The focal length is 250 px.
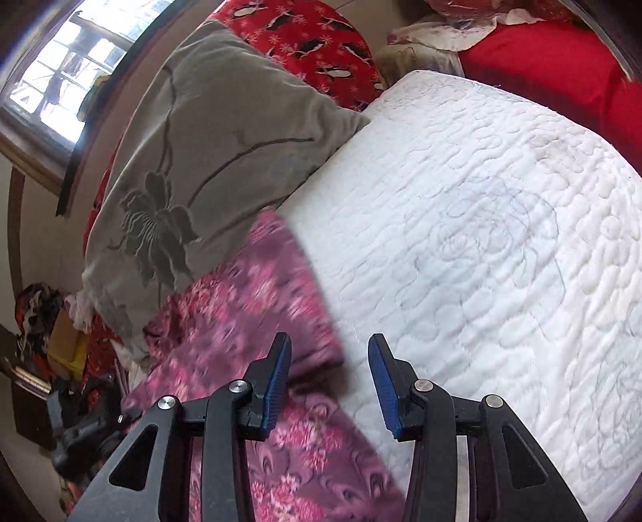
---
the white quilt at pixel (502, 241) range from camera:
11.7 centimetres
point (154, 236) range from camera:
29.9 centimetres
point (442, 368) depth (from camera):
11.6 centimetres
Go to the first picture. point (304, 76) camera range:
29.6 centimetres
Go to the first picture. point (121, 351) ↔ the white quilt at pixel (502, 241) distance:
93.2 centimetres
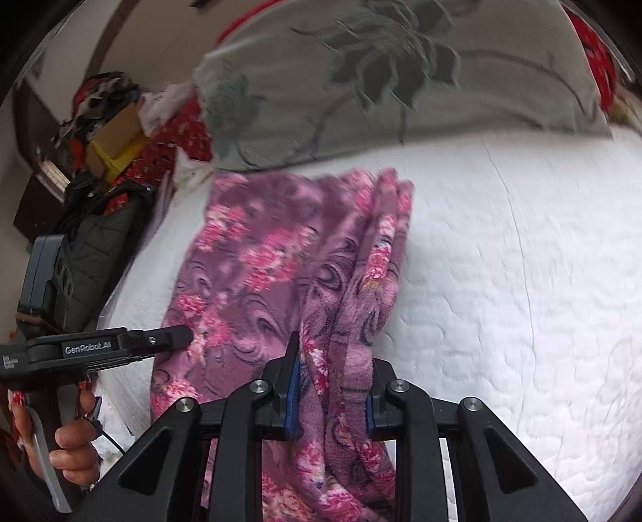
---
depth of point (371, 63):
20.1 centimetres
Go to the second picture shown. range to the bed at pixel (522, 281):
12.9 centimetres
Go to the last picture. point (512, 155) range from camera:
17.9 centimetres
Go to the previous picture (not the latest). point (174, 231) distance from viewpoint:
29.6 centimetres
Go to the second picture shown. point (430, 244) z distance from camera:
17.4 centimetres
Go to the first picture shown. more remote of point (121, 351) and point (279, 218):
Point (121, 351)
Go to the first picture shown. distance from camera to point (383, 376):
8.8 centimetres
